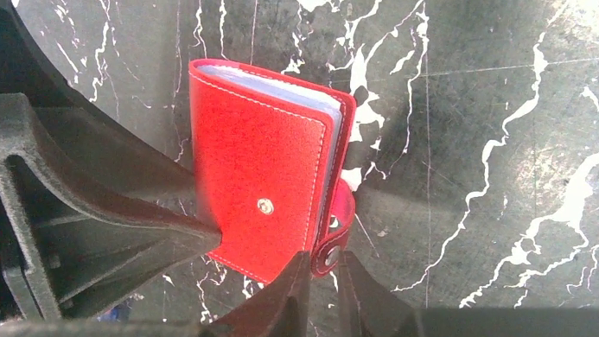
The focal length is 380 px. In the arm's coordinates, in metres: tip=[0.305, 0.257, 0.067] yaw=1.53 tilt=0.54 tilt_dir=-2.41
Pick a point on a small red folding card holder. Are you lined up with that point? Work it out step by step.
Small red folding card holder: pixel (272, 120)
Going straight down, the gripper lands at: (342, 211)
Error right in the image ≈ -0.022 m
Error up in the image ≈ 0.047 m
Image right, in the arm's axes = (cos(yaw), sin(yaw)) = (cos(1.53), sin(1.53)) = (0.041, 0.999)
Image up, in the arm's axes = (-sin(yaw), cos(yaw)) = (-0.999, 0.041)
Move = error right · image right + error up · image up = -0.022 · (0.041, 0.999) + 0.047 · (-0.999, 0.041) = (-0.048, -0.020) m
New position = tip + move = (0.305, 0.257) + (-0.048, -0.020) = (0.257, 0.237) m
Distance to move = √((-0.048)² + (-0.020)²) = 0.052 m
Lined up (within 0.02 m)? 0.052 ≥ 0.02, so no
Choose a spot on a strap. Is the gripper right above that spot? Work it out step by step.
Strap: pixel (341, 201)
Going straight down, the gripper lands at: (342, 211)
Error right in the image ≈ -0.001 m
Error up in the image ≈ 0.003 m
Image right, in the arm's axes = (cos(yaw), sin(yaw)) = (cos(1.53), sin(1.53)) = (0.041, 0.999)
Image up, in the arm's axes = (-sin(yaw), cos(yaw)) = (-0.999, 0.041)
Move = error right · image right + error up · image up = -0.001 · (0.041, 0.999) + 0.003 · (-0.999, 0.041) = (-0.003, -0.001) m
New position = tip + move = (0.305, 0.257) + (-0.003, -0.001) = (0.302, 0.256) m
Distance to move = √((-0.003)² + (-0.001)²) = 0.003 m
Lined up (within 0.02 m)? 0.003 < 0.02, so yes
